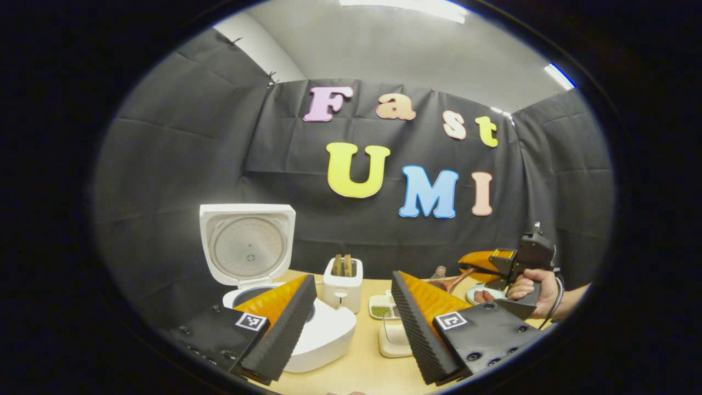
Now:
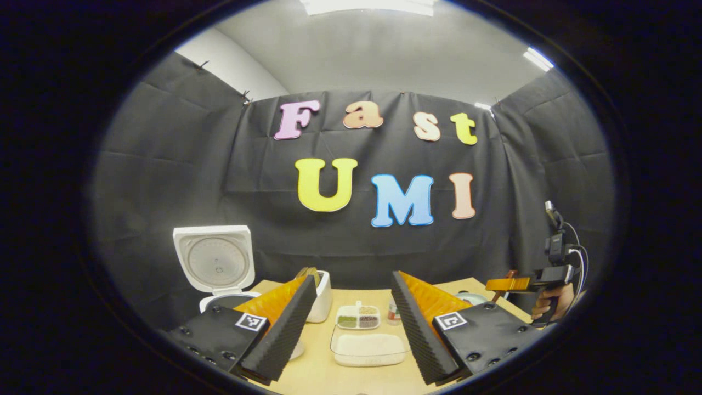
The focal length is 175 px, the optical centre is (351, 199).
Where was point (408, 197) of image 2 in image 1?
[435, 190]
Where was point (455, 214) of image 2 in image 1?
[474, 210]
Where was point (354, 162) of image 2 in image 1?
[387, 151]
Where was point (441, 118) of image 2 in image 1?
[467, 119]
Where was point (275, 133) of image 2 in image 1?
[305, 114]
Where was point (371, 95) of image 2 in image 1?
[403, 89]
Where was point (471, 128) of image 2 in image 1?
[493, 132]
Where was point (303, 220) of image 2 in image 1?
[330, 205]
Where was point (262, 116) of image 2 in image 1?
[290, 97]
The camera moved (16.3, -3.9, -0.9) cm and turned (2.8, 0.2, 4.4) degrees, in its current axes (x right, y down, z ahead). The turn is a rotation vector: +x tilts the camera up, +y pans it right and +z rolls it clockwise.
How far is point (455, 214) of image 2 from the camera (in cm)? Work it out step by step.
In image 1: (474, 210)
Lens distortion: too large to triangulate
Estimated depth ≈ 92.9 cm
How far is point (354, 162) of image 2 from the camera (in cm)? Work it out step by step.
In image 1: (387, 151)
Lens distortion: too large to triangulate
Estimated depth ≈ 97.7 cm
